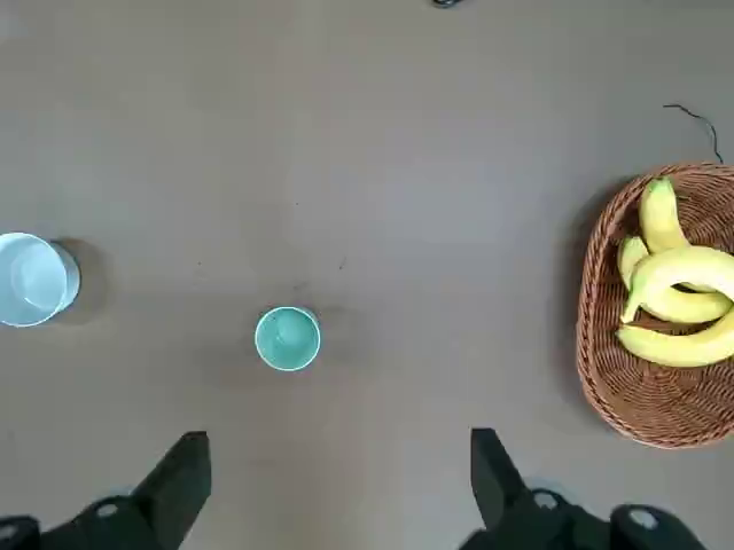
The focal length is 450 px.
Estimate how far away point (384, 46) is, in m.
0.578
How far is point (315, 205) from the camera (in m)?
0.594
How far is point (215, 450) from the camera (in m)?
0.618
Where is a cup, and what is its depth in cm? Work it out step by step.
Position in the image: (287, 339)
Endpoints: (255, 339), (320, 339)
Size in the image = 320 - 255 = 65 px
Physical size: about 8.1 cm
Depth = focal length * physical size / size in the image = 450 * 8.1 / 65 = 56.1 cm
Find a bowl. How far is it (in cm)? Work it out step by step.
Position in the image: (36, 277)
Endpoints: (40, 237), (40, 323)
Size in the image = 323 - 237 = 86 px
Physical size: about 11.1 cm
Depth = focal length * physical size / size in the image = 450 * 11.1 / 86 = 58.1 cm
